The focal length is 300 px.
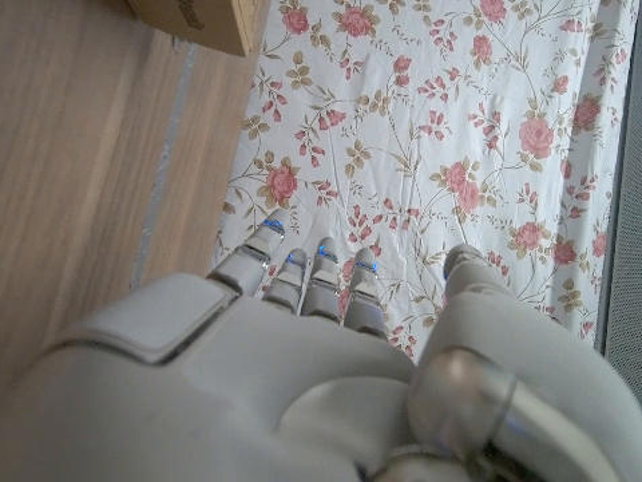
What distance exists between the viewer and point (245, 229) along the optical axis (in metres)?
0.537

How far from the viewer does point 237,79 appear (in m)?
0.440

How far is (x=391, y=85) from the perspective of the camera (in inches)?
23.53

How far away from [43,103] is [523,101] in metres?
0.789

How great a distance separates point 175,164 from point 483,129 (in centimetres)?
60.8

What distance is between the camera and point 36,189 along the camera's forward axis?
0.447ft

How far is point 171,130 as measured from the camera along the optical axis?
264 millimetres

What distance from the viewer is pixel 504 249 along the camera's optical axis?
24.29 inches

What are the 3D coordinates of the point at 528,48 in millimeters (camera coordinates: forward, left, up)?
(653, -462, 393)

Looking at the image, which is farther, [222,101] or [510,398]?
[222,101]

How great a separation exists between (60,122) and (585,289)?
87.6 centimetres

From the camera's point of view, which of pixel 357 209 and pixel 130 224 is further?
pixel 357 209

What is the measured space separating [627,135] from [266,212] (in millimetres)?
1663

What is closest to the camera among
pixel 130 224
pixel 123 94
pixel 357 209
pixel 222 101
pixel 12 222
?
pixel 12 222

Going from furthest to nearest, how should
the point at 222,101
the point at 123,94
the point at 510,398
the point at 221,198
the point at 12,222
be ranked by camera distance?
the point at 221,198 → the point at 222,101 → the point at 123,94 → the point at 12,222 → the point at 510,398

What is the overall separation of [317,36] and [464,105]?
0.327 metres

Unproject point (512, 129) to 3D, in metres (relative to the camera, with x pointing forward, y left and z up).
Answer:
(0.632, -0.414, 0.222)

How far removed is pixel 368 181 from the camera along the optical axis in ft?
1.904

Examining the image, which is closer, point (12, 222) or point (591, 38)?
point (12, 222)

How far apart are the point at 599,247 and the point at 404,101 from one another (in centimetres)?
55.2

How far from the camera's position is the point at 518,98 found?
25.15 inches

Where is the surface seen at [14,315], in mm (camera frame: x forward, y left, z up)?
(138, 139, -31)

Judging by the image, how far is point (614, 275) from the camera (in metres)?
1.152
